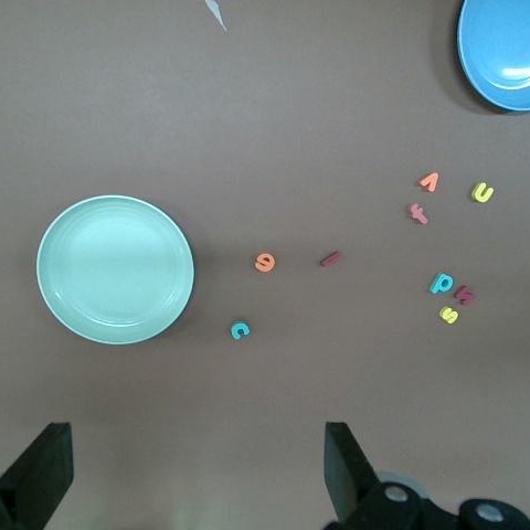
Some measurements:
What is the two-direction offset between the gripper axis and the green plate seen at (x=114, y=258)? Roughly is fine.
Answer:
Left by 14 cm, up by 4 cm
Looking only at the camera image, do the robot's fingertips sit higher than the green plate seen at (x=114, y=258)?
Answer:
No
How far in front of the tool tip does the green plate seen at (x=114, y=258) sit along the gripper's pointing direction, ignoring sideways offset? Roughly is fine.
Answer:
Approx. 41 cm
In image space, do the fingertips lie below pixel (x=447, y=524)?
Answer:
No
